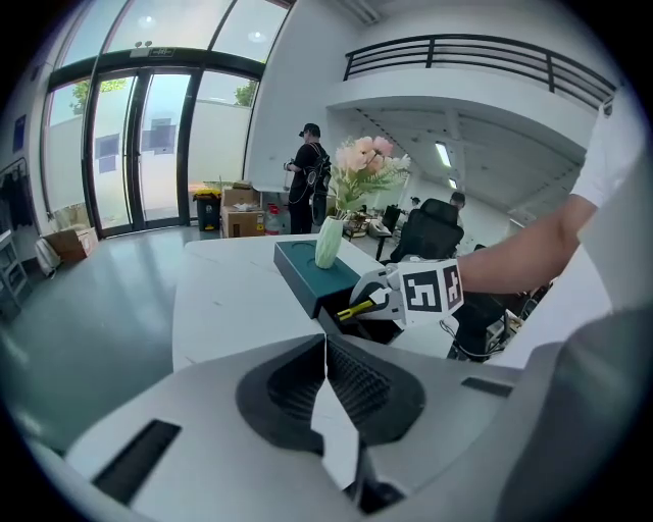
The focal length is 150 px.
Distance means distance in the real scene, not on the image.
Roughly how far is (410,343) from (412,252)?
47.98 inches

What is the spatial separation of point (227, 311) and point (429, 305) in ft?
1.169

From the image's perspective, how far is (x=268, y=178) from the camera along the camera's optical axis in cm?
234.3

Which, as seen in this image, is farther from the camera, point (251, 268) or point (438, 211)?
point (438, 211)

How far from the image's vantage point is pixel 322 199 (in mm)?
2014

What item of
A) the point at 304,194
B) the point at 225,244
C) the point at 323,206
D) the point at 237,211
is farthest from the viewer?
the point at 323,206

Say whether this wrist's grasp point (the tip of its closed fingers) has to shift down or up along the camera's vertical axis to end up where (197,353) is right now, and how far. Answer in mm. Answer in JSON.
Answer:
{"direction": "down", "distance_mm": 103}

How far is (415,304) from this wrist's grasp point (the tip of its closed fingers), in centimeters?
13.2

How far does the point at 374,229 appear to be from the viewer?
457.4cm

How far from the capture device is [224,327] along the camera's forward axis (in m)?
0.248

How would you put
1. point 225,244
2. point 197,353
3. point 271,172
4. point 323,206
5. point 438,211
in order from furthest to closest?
1. point 271,172
2. point 323,206
3. point 438,211
4. point 225,244
5. point 197,353

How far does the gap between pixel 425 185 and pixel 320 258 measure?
5.963m

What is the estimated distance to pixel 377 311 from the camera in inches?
10.48

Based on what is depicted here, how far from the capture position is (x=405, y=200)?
492.8 cm

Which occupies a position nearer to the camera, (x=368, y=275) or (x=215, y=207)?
(x=368, y=275)

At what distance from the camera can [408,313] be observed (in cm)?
19.1

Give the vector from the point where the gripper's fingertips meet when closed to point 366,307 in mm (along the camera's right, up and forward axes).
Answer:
(75, -43, 188)

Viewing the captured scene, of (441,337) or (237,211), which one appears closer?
(441,337)

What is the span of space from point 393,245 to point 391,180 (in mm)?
4033

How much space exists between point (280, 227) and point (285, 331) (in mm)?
2024

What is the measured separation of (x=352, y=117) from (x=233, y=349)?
3938 mm

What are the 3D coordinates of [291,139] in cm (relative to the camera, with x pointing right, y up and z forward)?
(-57.8, 203.8, 216.7)

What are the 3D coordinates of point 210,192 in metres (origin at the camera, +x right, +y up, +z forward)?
(-1.654, 0.978, 1.807)

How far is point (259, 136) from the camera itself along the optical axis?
6.209 ft

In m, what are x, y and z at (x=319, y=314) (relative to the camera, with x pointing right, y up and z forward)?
(-0.012, -0.115, 0.311)

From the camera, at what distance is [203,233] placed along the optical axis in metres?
1.959

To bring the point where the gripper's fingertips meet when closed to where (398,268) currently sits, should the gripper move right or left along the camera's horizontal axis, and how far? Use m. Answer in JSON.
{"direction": "right", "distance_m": 0.104}
